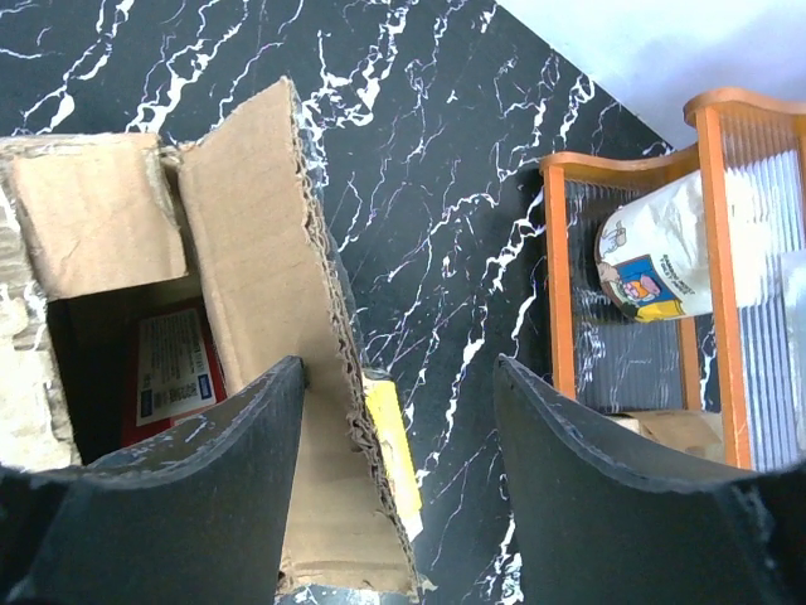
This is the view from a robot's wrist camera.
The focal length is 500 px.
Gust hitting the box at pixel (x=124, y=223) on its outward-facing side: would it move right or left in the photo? right
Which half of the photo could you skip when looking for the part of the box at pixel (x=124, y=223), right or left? right
